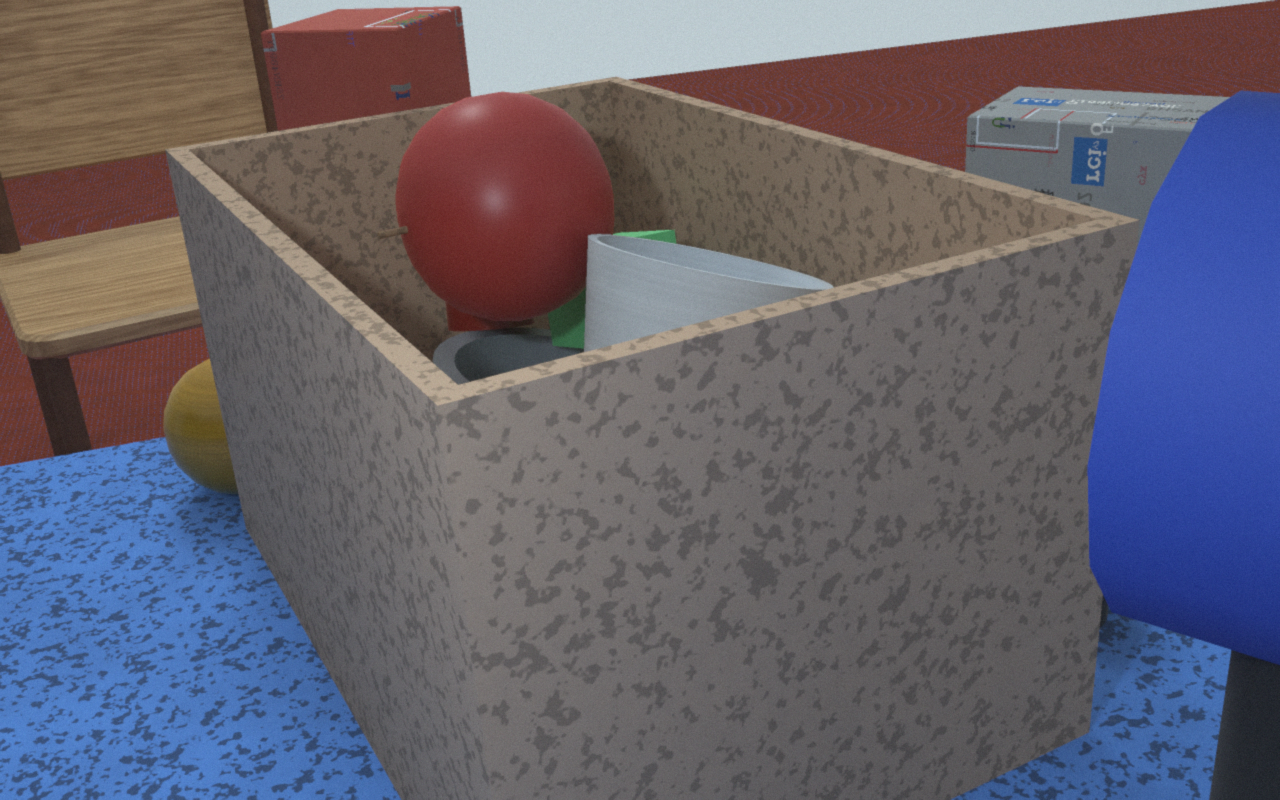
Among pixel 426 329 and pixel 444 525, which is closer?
pixel 444 525

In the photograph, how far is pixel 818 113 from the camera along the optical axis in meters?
4.348

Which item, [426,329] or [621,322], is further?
[426,329]

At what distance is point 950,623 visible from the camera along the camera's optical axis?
36.5 centimetres

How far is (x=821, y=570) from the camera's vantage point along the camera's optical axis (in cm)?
33.3

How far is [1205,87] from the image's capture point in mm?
4343

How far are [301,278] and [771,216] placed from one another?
205 millimetres

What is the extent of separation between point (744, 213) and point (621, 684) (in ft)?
0.807

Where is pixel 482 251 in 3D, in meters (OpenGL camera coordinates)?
(-0.052, 0.049, -0.430)

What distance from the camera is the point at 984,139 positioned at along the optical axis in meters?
0.523

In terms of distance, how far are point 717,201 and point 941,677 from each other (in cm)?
22.8

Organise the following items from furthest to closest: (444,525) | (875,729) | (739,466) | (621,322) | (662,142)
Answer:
(662,142) > (621,322) > (875,729) > (739,466) > (444,525)

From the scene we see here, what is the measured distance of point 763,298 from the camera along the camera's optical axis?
395mm

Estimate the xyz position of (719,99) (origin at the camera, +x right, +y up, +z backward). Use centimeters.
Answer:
(28.6, 108.0, -466.4)

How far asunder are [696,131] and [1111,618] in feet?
0.806

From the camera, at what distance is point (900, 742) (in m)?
0.372

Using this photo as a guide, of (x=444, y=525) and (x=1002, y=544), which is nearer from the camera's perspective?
(x=444, y=525)

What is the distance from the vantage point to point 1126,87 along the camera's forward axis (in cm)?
442.0

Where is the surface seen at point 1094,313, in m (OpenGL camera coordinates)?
(0.123, 0.023, -0.351)

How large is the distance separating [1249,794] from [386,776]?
0.929 ft

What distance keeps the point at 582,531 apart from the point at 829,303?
79 mm

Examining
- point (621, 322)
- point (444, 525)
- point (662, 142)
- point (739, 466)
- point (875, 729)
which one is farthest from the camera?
point (662, 142)

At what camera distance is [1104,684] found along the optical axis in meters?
0.438
